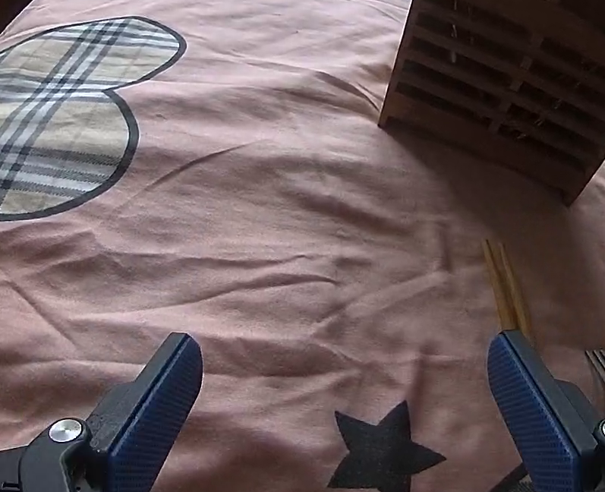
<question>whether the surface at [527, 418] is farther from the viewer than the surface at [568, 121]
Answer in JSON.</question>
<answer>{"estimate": false}</answer>
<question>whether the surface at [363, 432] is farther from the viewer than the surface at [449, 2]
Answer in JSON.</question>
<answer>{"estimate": false}</answer>
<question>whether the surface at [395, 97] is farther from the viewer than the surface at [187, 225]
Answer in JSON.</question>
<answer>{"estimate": true}</answer>
